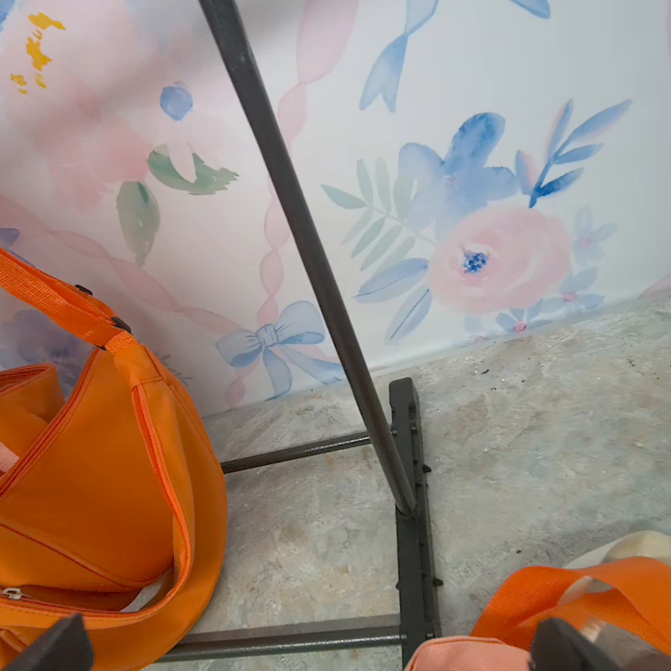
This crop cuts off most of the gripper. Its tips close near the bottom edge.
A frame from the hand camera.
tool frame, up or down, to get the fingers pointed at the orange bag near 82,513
down
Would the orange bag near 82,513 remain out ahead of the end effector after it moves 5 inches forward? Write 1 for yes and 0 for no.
1
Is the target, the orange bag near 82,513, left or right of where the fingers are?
left
